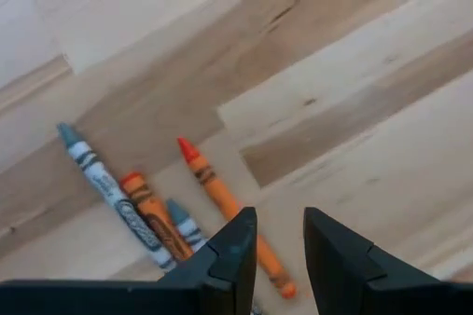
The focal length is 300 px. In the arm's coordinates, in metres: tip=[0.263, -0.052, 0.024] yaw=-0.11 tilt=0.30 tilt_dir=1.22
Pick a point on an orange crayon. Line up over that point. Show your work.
Orange crayon: pixel (151, 205)
Going straight down, the gripper lands at: (271, 205)
Gap right in the image ≈ -0.055 m
Gap up in the image ≈ 0.001 m
Image right, in the arm's axes = (cos(yaw), sin(yaw)) = (cos(-0.11), sin(-0.11)) = (0.994, -0.110)
Image up, in the arm's axes = (-sin(yaw), cos(yaw)) = (0.110, 0.994)
Move = gap right × image right + gap up × image up = -0.055 × (0.994, -0.110) + 0.001 × (0.110, 0.994) = (-0.055, 0.007) m
New position = tip + move = (0.263, -0.052) + (-0.055, 0.007) = (0.208, -0.045) m
Length of the move = √((-0.055)² + 0.007²) = 0.055 m
Lined up before the move (within 0.02 m)? 0.055 ≥ 0.02, so no
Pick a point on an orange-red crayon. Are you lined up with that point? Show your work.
Orange-red crayon: pixel (215, 187)
Going straight down, the gripper lands at: (271, 205)
Gap right in the image ≈ -0.027 m
Gap up in the image ≈ 0.009 m
Image right, in the arm's axes = (cos(yaw), sin(yaw)) = (cos(-0.11), sin(-0.11)) = (0.994, -0.110)
Image up, in the arm's axes = (-sin(yaw), cos(yaw)) = (0.110, 0.994)
Move = gap right × image right + gap up × image up = -0.027 × (0.994, -0.110) + 0.009 × (0.110, 0.994) = (-0.026, 0.012) m
New position = tip + move = (0.263, -0.052) + (-0.026, 0.012) = (0.237, -0.040) m
Length of the move = √((-0.026)² + 0.012²) = 0.029 m
Lined up (within 0.02 m)? 0.029 ≥ 0.02, so no
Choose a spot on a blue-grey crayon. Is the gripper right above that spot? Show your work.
Blue-grey crayon: pixel (97, 173)
Going straight down, the gripper lands at: (271, 205)
Gap right in the image ≈ -0.079 m
Gap up in the image ≈ 0.016 m
Image right, in the arm's axes = (cos(yaw), sin(yaw)) = (cos(-0.11), sin(-0.11)) = (0.994, -0.110)
Image up, in the arm's axes = (-sin(yaw), cos(yaw)) = (0.110, 0.994)
Move = gap right × image right + gap up × image up = -0.079 × (0.994, -0.110) + 0.016 × (0.110, 0.994) = (-0.077, 0.025) m
New position = tip + move = (0.263, -0.052) + (-0.077, 0.025) = (0.186, -0.027) m
Length of the move = √((-0.077)² + 0.025²) = 0.081 m
Lined up (within 0.02 m)? 0.081 ≥ 0.02, so no
